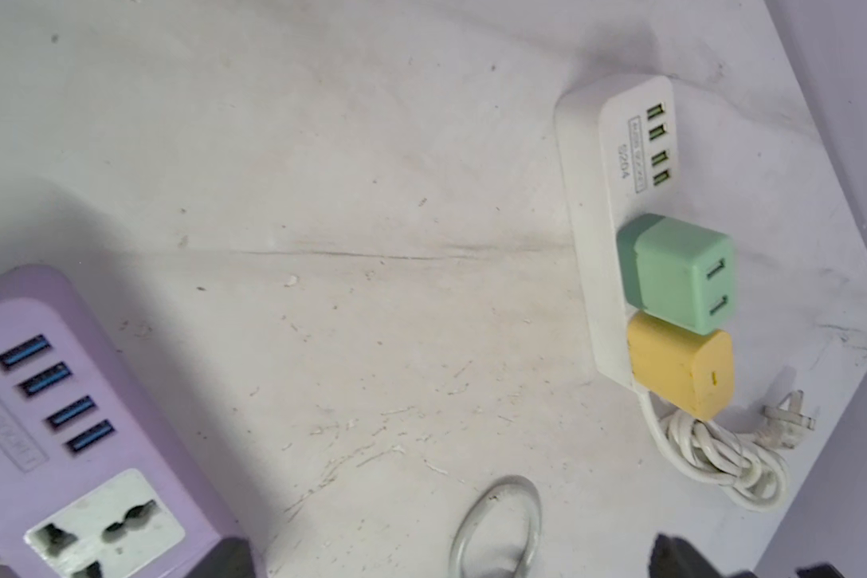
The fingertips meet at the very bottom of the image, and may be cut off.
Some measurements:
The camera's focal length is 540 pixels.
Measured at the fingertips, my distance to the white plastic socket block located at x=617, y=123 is 20.9 centimetres.
